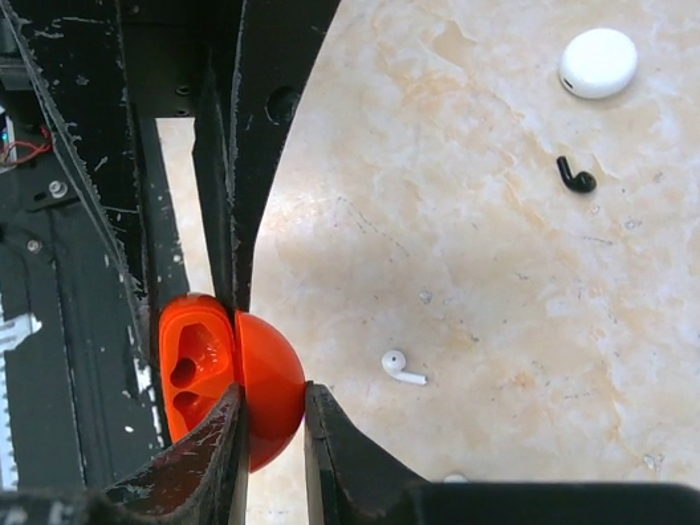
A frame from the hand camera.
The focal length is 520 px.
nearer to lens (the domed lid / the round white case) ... The domed lid
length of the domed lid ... 35 mm
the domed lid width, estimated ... 16 mm
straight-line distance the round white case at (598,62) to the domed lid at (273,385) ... 363 mm
